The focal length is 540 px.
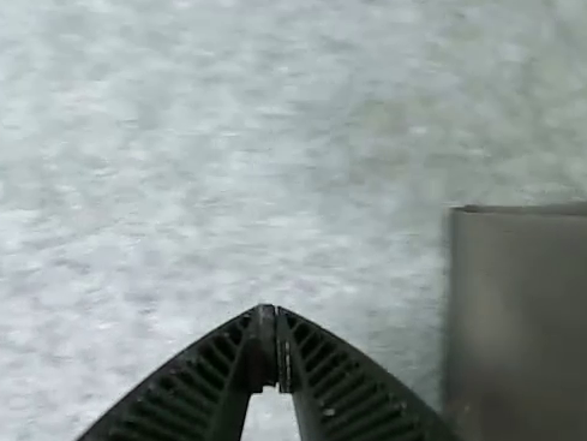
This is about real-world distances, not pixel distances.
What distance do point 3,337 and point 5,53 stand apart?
8.8 centimetres

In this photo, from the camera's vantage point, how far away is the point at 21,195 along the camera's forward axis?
0.554 feet

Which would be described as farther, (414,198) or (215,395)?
(414,198)

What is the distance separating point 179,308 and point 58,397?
0.166 ft

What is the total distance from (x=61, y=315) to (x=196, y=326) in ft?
0.140

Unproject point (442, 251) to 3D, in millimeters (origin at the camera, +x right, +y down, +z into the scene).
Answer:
(46, 10, 169)

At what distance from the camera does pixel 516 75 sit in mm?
161

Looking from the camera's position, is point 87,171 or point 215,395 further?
point 87,171

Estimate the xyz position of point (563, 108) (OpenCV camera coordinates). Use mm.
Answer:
(80, -33, 162)

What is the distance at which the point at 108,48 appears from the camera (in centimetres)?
16.2

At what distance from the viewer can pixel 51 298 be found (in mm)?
174

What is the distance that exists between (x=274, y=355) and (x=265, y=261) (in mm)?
54

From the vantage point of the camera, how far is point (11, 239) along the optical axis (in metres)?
0.171

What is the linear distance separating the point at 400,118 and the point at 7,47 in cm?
11.8

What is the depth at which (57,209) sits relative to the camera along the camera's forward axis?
16.9 centimetres

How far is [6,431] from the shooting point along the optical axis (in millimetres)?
181

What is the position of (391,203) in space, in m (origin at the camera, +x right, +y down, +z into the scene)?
(0.030, -0.005, 0.168)

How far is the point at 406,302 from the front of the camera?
17.2cm

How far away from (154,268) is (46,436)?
69mm

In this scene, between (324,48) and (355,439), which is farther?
(324,48)

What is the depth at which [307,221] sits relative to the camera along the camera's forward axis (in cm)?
16.9
